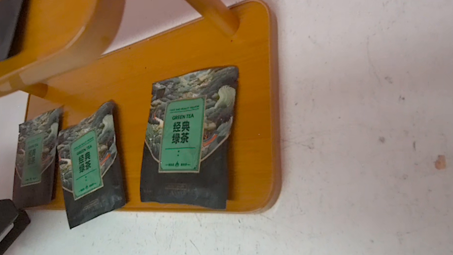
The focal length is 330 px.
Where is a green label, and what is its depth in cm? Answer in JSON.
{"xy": [182, 138], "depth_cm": 23.3}
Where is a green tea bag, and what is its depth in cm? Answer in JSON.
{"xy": [90, 161], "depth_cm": 28.4}
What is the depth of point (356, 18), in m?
0.195
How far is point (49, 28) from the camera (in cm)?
11.0
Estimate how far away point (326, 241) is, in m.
0.179
